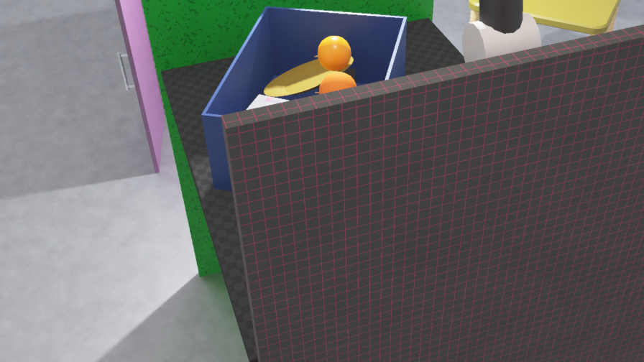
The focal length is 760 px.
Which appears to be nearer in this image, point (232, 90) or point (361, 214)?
point (361, 214)

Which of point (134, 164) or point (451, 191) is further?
point (134, 164)

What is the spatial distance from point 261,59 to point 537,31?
569 mm

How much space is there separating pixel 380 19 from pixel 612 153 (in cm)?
84.0

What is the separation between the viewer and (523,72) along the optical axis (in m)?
0.689

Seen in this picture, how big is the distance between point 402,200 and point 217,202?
706 mm

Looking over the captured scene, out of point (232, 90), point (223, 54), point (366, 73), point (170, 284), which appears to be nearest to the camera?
point (232, 90)

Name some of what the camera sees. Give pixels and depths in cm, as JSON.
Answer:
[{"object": "plate", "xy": [300, 79], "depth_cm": 156.7}]

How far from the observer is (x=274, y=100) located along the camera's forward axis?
1.428 meters

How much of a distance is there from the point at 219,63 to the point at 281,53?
0.176 meters

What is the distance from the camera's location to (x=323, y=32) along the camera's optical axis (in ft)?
5.287

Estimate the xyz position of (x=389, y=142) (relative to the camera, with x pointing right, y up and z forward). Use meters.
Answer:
(0.062, 0.035, 0.690)

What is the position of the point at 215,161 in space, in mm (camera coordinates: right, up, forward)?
(-192, 35, 1378)

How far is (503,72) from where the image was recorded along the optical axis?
0.682 m

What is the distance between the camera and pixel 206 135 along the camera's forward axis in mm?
1342

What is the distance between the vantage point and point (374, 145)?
686mm

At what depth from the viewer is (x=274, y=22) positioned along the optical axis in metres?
1.623

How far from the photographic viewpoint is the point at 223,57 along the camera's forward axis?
1777 millimetres
